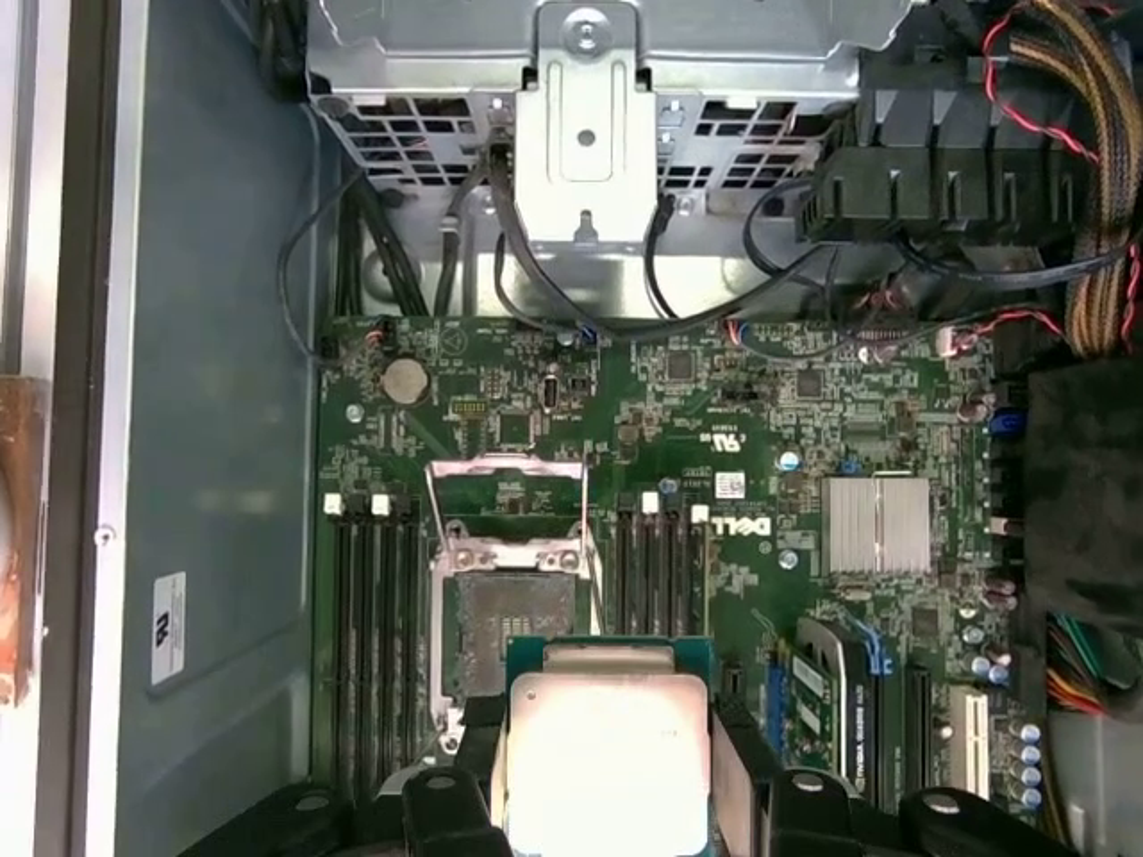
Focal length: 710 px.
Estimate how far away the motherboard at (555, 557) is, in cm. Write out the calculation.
Real size ≈ 30.0 cm
Opposite edges: (316, 550), (989, 571)
Apparent size = sqrt((989 - 316)^2 + (571 - 550)^2) = 673 px
Depth = focal length * real size / apparent size = 710 * 30.0 / 673 = 31.6 cm
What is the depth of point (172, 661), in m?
0.21
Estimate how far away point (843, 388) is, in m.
0.32
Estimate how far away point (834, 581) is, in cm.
31.4
